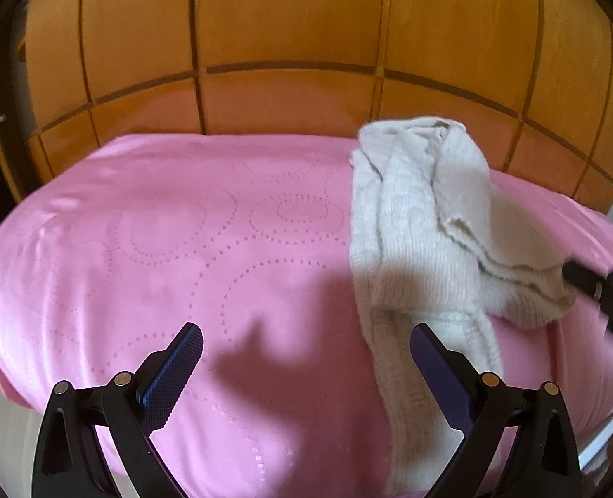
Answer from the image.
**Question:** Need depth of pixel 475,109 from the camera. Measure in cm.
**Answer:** Around 43 centimetres

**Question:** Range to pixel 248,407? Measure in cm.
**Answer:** Around 13 centimetres

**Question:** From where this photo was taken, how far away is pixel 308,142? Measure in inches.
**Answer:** Around 18 inches

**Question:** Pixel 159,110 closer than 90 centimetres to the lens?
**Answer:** Yes

